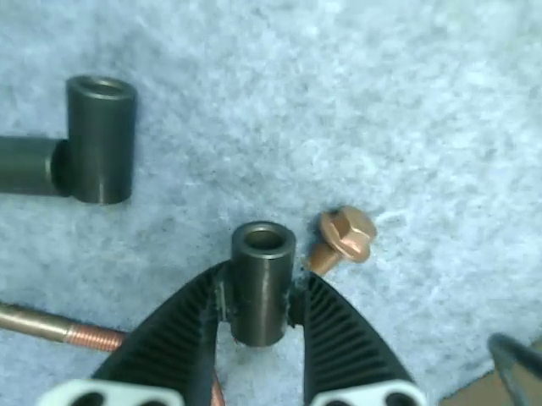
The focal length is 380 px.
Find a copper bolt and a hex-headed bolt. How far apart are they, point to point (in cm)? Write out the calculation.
Copper bolt: at (53, 327), depth ≈ 15.2 cm
Hex-headed bolt: at (349, 232), depth ≈ 11.7 cm
Difference across the image ≈ 11.8 cm
Depth difference = 15.2 - 11.7 = 3.5 cm
Distance = √(difference across the image² + depth difference²) = √(11.8² + 3.5²) = 12.3 cm
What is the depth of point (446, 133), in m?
0.115
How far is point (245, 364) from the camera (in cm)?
17.0
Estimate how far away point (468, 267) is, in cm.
14.0
